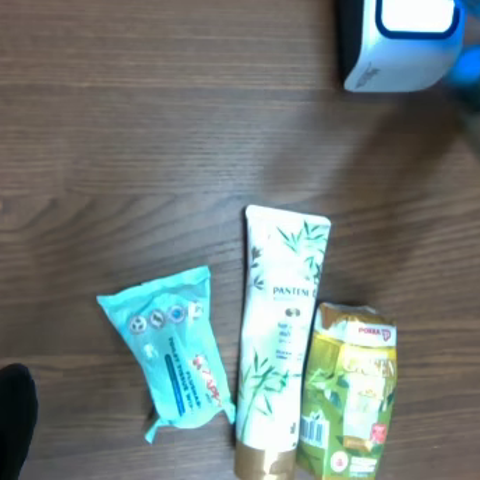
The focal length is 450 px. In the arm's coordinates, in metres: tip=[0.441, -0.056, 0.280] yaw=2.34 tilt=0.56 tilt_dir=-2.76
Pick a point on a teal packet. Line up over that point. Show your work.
Teal packet: pixel (159, 311)
Going straight down, the gripper lands at: (187, 292)
Offset right in the image ≈ -0.020 m
Offset up in the image ≈ -0.014 m
Image right, in the arm's axes = (cos(yaw), sin(yaw)) = (cos(2.34), sin(2.34)) = (-0.696, 0.718)
Image up, in the arm's axes = (-sin(yaw), cos(yaw)) = (-0.718, -0.696)
Move = offset right * image right + offset up * image up = -0.020 * (-0.696, 0.718) + (-0.014) * (-0.718, -0.696) = (0.024, -0.005) m
Goal = tip + move = (0.441, -0.056) + (0.024, -0.005) = (0.465, -0.061) m
Length of the move = sqrt(0.024^2 + (-0.005)^2) = 0.025 m
Already lined up (within 0.02 m)? 0.025 >= 0.02, so no
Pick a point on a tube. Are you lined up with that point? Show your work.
Tube: pixel (286, 233)
Going straight down, the gripper lands at: (187, 292)
Offset right in the image ≈ 0.081 m
Offset up in the image ≈ 0.047 m
Image right, in the arm's axes = (cos(yaw), sin(yaw)) = (cos(2.34), sin(2.34)) = (-0.696, 0.718)
Image up, in the arm's axes = (-sin(yaw), cos(yaw)) = (-0.718, -0.696)
Move = offset right * image right + offset up * image up = 0.081 * (-0.696, 0.718) + 0.047 * (-0.718, -0.696) = (-0.090, 0.025) m
Goal = tip + move = (0.441, -0.056) + (-0.090, 0.025) = (0.351, -0.031) m
Length of the move = sqrt((-0.090)^2 + 0.025^2) = 0.093 m
Lined up (within 0.02 m)? 0.093 >= 0.02, so no
